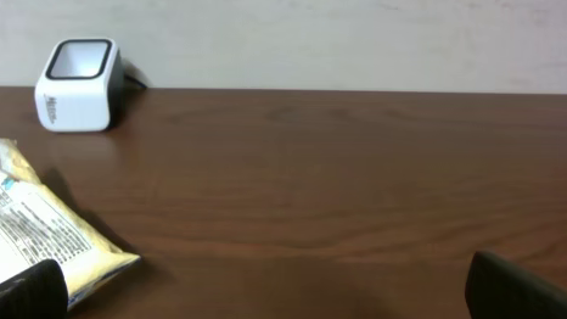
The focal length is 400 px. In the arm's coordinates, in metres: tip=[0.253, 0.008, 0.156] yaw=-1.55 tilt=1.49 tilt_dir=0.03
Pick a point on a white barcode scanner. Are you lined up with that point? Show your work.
White barcode scanner: pixel (79, 89)
Where the gripper would land if lowered vertically: below the image
Offset right in the image ≈ -0.217 m
Offset up in the image ≈ 0.375 m
Image right, in the arm's axes = (cos(yaw), sin(yaw)) = (cos(-1.55), sin(-1.55)) = (0.021, -1.000)
Image up, in the arm's axes = (-sin(yaw), cos(yaw)) = (1.000, 0.021)
Move = offset right × image right + offset up × image up = -0.217 × (0.021, -1.000) + 0.375 × (1.000, 0.021) = (0.370, 0.225) m
New position = tip + move = (0.253, 0.008) + (0.370, 0.225) = (0.623, 0.233) m
Distance to move = √(0.370² + 0.225²) = 0.433 m
Lined up (within 0.02 m)? 0.433 ≥ 0.02, so no
